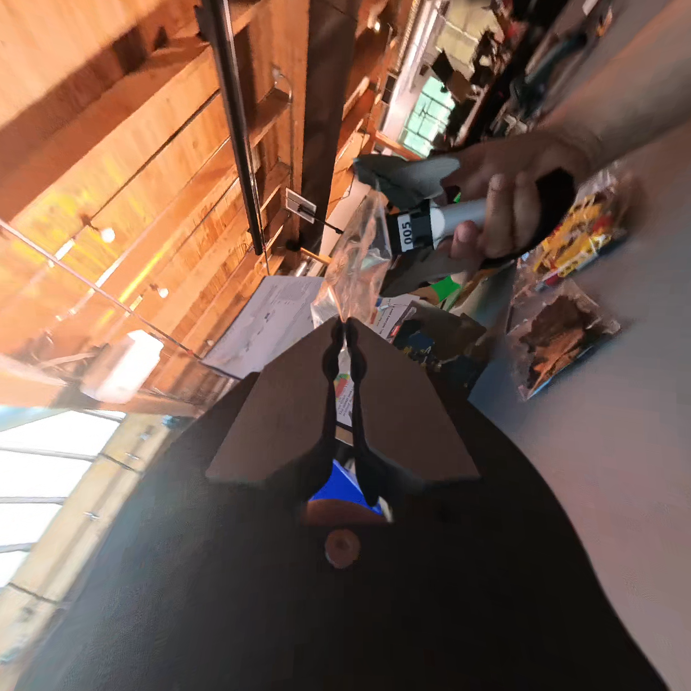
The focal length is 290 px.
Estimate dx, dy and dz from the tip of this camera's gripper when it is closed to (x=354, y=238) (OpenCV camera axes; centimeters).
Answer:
(0.5, -4.3, 0.4)

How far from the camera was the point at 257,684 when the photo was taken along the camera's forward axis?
37 mm

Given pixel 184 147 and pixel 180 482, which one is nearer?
pixel 180 482

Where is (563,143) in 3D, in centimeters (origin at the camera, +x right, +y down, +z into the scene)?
(16.3, -15.1, 21.6)

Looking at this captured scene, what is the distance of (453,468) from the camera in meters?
0.067

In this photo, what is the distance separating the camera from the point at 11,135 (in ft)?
6.385

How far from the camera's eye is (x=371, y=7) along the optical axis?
4597 mm

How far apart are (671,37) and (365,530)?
324 mm

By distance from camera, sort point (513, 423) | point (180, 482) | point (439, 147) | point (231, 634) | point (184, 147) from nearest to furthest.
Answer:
1. point (231, 634)
2. point (180, 482)
3. point (513, 423)
4. point (184, 147)
5. point (439, 147)

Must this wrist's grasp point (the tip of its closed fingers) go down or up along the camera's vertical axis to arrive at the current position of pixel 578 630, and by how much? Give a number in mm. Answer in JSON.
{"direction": "down", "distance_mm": 56}

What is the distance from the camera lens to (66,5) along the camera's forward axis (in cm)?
186.8

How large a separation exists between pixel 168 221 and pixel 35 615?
21.855 ft

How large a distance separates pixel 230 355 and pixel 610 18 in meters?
0.979

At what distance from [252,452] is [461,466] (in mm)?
49

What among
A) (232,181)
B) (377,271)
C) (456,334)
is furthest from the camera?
(232,181)

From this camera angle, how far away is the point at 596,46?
0.538 metres

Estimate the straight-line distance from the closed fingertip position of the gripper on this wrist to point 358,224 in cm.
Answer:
5.4

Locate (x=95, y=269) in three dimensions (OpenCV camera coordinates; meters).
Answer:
(-2.601, -0.793, 3.021)

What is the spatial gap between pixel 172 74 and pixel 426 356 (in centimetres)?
348.7

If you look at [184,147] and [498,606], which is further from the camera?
[184,147]

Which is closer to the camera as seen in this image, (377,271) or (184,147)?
(377,271)

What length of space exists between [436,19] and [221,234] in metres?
5.034

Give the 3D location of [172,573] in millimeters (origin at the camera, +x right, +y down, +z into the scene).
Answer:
(-28, 36, 46)

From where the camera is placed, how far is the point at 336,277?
145 millimetres

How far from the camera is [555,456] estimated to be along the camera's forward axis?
0.215 m

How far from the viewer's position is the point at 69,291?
9.426 ft

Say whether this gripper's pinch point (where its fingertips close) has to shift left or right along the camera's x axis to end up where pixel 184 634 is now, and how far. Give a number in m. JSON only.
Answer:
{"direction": "left", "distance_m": 0.022}
